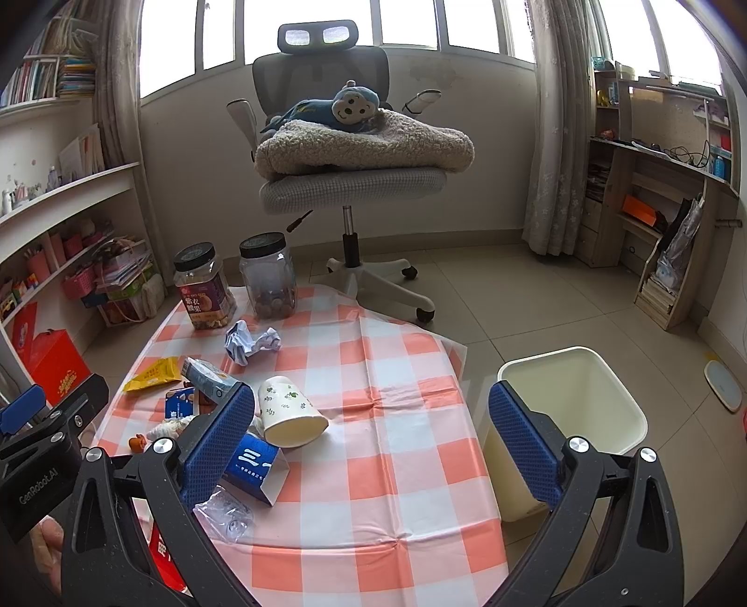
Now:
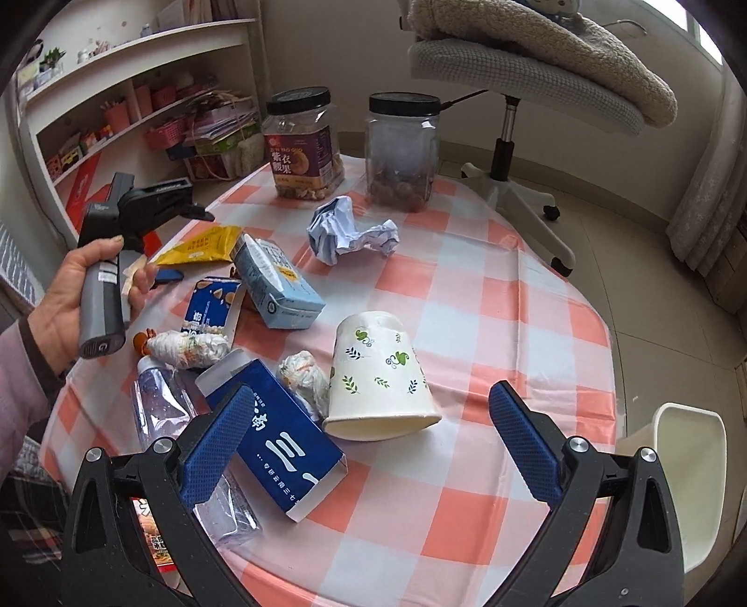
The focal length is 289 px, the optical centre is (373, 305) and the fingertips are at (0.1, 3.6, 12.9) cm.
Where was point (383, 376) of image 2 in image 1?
[285, 403]
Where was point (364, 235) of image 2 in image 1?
[258, 341]
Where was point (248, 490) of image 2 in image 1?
[238, 495]
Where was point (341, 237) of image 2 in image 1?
[245, 346]
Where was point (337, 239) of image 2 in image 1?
[244, 348]
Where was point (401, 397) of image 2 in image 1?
[297, 410]
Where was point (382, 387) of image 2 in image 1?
[286, 408]
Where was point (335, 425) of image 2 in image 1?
[270, 433]
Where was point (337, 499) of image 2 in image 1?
[289, 485]
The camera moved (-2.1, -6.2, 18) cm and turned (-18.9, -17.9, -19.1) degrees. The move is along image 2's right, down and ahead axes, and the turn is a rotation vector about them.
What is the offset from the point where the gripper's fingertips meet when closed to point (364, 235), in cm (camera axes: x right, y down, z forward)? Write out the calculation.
In image 1: (258, 341)
Lens distortion: too large to triangulate
Estimated depth ~ 27.8 cm
Right of the camera ~ -0.9 cm
Down from the camera ~ -6.9 cm
From the fingertips = (right, down, depth) - fingertips = (-0.9, -6.9, 27.8) - (0.1, 3.6, 12.9) = (-1.0, -10.5, 14.9) cm
If I closed now, would that point be between the fingertips? no
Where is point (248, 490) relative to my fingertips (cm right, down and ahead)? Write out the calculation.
In image 1: (238, 495)
Lens distortion: large, but it mostly cancels out here
Without the rotation = (238, 495) rotated by (18.9, 17.9, 19.1) degrees = (316, 341)
Parallax in y = 341 - 490 = -149 px
Pixels from centre = 341 - 305 = 36 px
Depth = (focal length * move down - pixels from centre * move ahead) / parallax = (289 * (-6.2) - 36 * 18) / (-149) = (-1791.8 - 648) / (-149) = -2439.8 / (-149) = 16.4 cm
Right of the camera ~ -9.2 cm
Down from the camera ~ 13.5 cm
From the fingertips = (right, down, depth) - fingertips = (-9.2, 13.5, 16.4) - (0.1, 3.6, 12.9) = (-9.3, 9.9, 3.5) cm
If I closed now, would that point be between the fingertips? no
